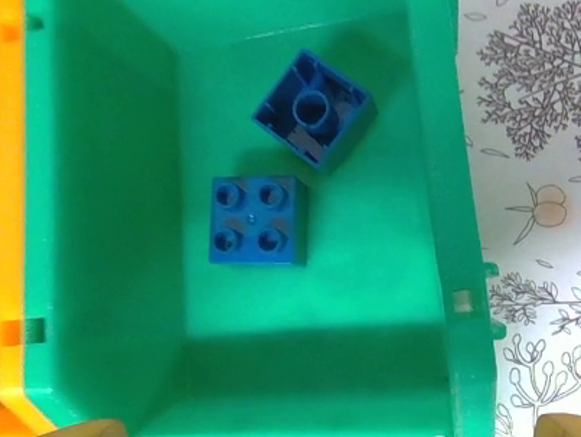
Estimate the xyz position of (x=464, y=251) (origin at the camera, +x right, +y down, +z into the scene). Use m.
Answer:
(0.040, 0.008, 0.126)

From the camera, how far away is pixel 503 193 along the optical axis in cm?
19.9

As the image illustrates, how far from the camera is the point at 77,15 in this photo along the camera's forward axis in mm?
177

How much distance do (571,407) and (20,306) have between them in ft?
0.576

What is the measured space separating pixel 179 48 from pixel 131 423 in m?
0.146

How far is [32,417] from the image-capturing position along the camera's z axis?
162 millimetres

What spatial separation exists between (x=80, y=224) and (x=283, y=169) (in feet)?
0.270

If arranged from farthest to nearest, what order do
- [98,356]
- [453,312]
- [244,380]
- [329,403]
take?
[244,380] > [329,403] > [98,356] > [453,312]

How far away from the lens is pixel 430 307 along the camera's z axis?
7.82 inches

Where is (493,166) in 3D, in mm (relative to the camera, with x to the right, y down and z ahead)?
(74, -19, 202)

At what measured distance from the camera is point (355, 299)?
8.14 inches

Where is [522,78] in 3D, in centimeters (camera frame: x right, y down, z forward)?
(8.5, -5.1, 20.3)

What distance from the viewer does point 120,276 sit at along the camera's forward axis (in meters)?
0.182

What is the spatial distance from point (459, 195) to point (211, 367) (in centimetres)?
12.9

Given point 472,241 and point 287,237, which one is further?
point 287,237

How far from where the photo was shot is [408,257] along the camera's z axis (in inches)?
8.01

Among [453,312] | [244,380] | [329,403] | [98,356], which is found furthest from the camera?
[244,380]

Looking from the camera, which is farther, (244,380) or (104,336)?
(244,380)

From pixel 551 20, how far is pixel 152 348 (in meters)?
0.186

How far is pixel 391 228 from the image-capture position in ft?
0.677

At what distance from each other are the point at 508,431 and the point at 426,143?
116 millimetres

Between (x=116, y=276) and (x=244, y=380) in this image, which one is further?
(x=244, y=380)

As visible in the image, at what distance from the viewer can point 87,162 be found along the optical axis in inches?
6.81
